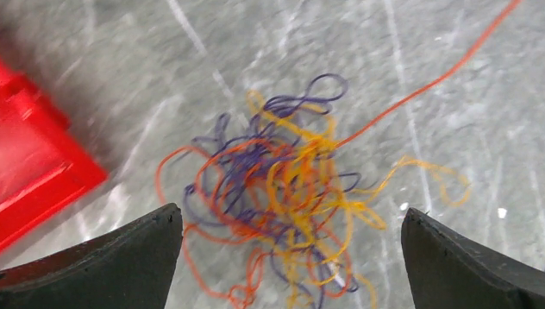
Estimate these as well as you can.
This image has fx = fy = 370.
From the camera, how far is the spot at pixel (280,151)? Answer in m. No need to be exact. Its depth is about 0.31 m.
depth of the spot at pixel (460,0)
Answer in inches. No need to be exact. Roughly 15 in.
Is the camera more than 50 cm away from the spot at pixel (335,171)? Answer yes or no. No
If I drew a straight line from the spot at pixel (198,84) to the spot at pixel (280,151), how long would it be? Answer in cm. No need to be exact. My estimate is 9 cm.
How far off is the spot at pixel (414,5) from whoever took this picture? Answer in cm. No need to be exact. Maybe 36 cm.
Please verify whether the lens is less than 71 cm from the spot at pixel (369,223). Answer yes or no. Yes
